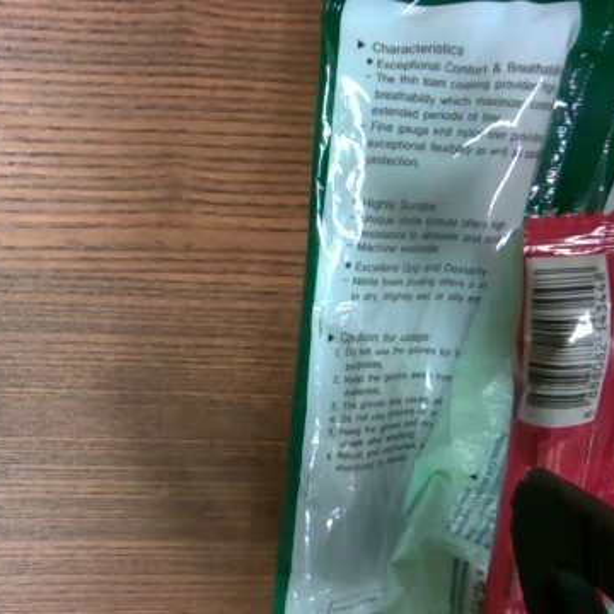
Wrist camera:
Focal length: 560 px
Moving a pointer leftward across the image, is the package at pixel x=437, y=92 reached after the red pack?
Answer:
Yes.
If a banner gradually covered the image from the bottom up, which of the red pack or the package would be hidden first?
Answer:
The red pack.
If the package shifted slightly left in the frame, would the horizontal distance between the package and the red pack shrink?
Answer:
No.
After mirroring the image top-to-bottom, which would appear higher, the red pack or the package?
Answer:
The red pack.
